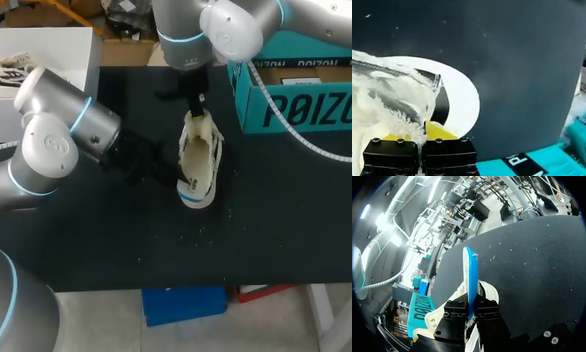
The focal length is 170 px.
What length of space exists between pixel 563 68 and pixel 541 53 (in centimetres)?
7.3

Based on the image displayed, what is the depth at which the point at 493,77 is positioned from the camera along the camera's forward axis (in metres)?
0.23

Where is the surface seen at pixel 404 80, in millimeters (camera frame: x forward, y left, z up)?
(114, 45, 5)

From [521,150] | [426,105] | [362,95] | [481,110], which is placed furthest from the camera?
[521,150]

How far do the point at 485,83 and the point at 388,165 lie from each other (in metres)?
0.17

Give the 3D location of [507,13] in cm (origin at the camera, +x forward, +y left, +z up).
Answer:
(21.4, -5.6, 9.5)

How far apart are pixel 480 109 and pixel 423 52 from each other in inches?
4.32

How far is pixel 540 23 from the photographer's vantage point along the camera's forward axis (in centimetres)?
24.0

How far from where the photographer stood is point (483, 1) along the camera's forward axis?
19.7 cm

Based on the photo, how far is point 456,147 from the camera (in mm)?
90

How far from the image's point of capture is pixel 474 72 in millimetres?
220

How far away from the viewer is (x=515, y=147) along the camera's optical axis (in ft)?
0.98

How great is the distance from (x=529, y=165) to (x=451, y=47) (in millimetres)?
245

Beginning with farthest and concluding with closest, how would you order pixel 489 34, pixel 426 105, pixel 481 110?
pixel 481 110 → pixel 489 34 → pixel 426 105

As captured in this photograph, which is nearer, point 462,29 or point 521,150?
point 462,29

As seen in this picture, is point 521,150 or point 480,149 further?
point 521,150

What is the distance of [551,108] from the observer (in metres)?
0.30

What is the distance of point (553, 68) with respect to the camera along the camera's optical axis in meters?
0.28

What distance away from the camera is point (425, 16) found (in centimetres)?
17.7

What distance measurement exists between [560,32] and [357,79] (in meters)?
0.30

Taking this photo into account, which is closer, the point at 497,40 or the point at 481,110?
the point at 497,40

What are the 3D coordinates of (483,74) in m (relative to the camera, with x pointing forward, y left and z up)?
(0.226, -0.019, 0.018)

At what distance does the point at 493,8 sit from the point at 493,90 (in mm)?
108
